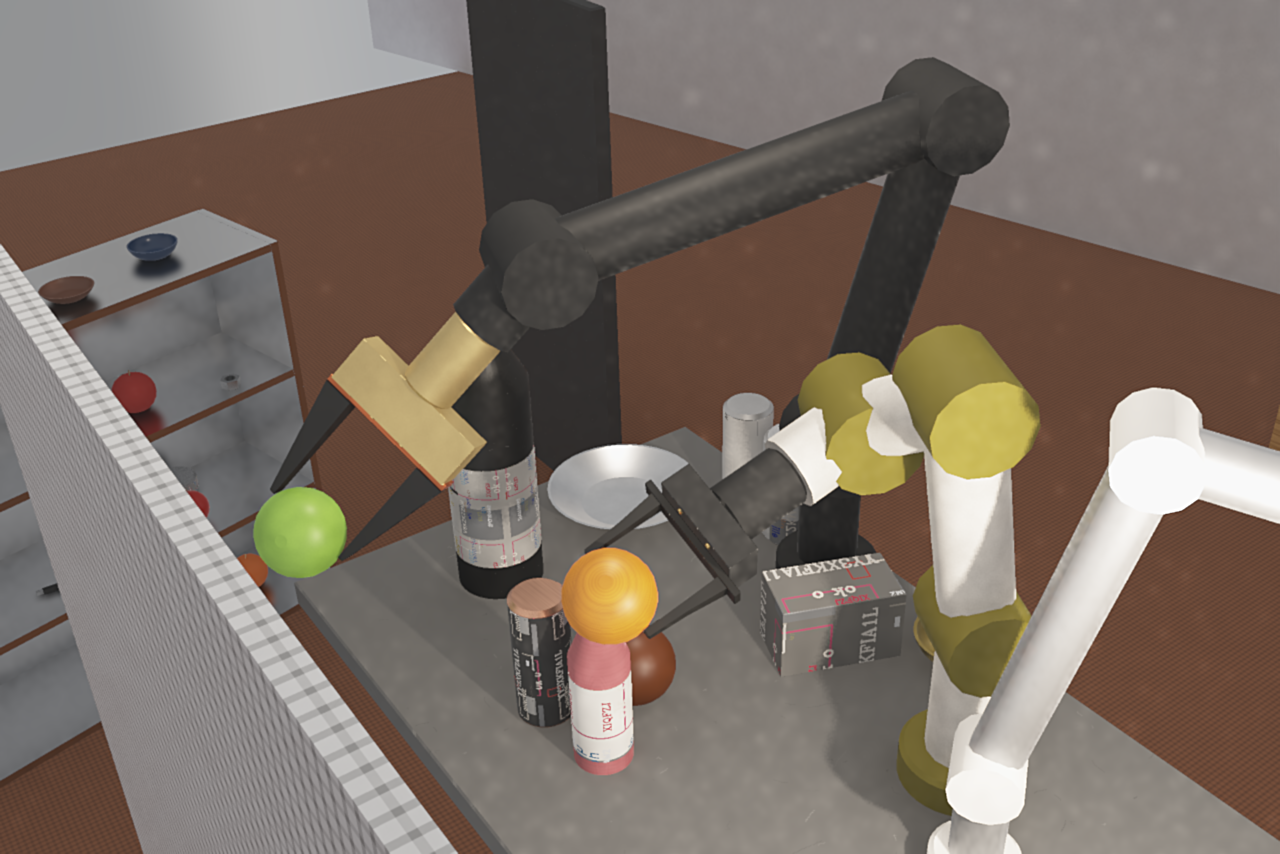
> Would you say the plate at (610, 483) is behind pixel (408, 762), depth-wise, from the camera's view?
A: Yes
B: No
B
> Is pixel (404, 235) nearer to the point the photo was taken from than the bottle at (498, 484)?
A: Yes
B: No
B
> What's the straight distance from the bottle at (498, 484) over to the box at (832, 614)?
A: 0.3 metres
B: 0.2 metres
A
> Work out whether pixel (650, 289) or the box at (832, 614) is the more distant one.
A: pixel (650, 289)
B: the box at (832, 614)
A
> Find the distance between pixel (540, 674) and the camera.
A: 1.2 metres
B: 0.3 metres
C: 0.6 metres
A
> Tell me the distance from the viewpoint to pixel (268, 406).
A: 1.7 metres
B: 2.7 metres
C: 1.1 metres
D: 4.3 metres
B
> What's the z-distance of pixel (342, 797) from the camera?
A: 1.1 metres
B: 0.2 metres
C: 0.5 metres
C
